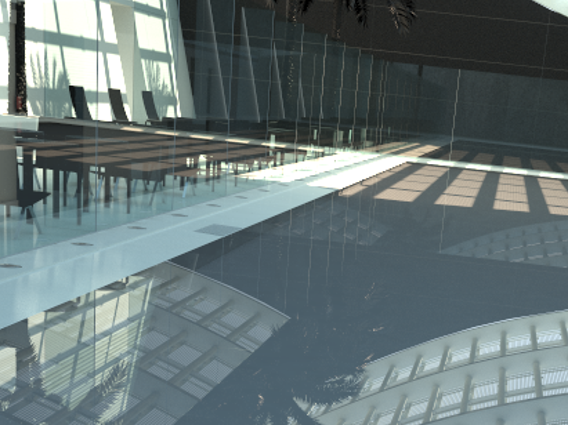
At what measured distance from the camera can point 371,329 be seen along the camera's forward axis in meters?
8.69

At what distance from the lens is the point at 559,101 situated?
37662 millimetres

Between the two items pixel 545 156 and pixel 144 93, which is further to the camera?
pixel 545 156

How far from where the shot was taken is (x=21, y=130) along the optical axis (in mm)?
10535

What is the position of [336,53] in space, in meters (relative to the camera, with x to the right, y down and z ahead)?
(1.17, -3.29, 27.81)

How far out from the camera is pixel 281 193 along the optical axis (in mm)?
19810

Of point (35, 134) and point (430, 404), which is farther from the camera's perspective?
point (35, 134)

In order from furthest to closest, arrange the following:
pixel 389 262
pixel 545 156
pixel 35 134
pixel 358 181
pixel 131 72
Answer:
1. pixel 545 156
2. pixel 358 181
3. pixel 131 72
4. pixel 389 262
5. pixel 35 134

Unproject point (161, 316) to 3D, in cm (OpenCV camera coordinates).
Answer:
(-84, 70, 847)

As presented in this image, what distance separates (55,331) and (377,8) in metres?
33.1

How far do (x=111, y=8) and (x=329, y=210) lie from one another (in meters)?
6.08

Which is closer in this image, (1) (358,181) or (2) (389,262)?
(2) (389,262)

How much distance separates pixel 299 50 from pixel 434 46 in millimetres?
17062

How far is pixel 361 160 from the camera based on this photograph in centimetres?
3332

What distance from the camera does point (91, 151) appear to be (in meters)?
12.3

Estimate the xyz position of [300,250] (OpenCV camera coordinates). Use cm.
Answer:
(17, 39, 1294)

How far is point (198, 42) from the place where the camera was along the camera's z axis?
52.6ft

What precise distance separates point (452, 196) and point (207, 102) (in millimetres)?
8088

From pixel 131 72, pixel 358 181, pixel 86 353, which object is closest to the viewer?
pixel 86 353

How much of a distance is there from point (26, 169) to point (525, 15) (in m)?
30.3

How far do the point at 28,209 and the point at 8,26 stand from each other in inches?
56.2

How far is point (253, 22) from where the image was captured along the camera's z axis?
1914 cm

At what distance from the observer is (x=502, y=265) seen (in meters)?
13.3
